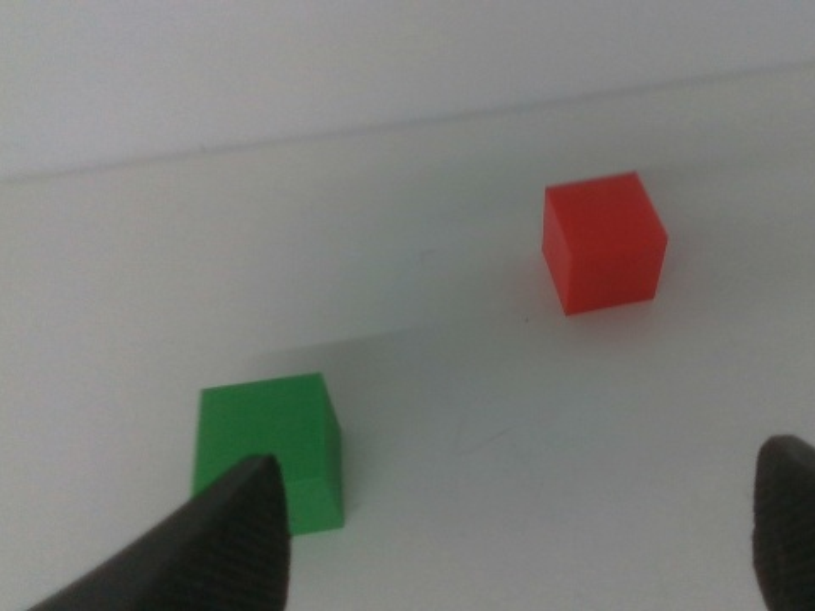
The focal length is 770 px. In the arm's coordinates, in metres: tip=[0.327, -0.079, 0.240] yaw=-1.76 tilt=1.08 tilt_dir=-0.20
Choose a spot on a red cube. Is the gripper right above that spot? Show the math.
Red cube: pixel (605, 243)
Spot straight below the gripper: below the picture
Error right in the picture ~ 0.050 m
Error up in the picture ~ 0.220 m
Picture right, in the arm's axes = (cos(yaw), sin(yaw)) = (cos(-1.76), sin(-1.76)) = (-0.188, -0.982)
Picture up, in the arm's axes = (-sin(yaw), cos(yaw)) = (0.982, -0.188)
Move = error right * picture right + error up * picture up = 0.050 * (-0.188, -0.982) + 0.220 * (0.982, -0.188) = (0.207, -0.090) m
New position = tip + move = (0.327, -0.079) + (0.207, -0.090) = (0.534, -0.169) m
Distance to move = sqrt(0.207**2 + (-0.090)**2) = 0.226 m
Lined up (within 0.02 m)? 0.226 >= 0.02, so no
